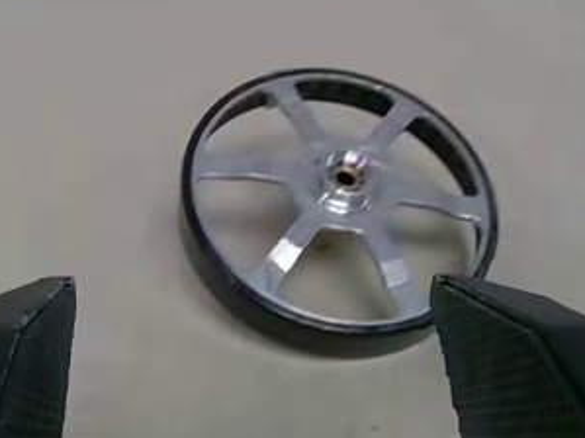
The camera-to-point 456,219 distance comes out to 18.0 centimeters.
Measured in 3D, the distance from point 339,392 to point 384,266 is 2.8 centimeters.
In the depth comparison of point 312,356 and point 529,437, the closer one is point 529,437.
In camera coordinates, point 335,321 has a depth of 15.8 centimeters.
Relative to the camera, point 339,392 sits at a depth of 16.1 centimeters.
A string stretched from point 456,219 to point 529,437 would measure 10.3 centimeters.
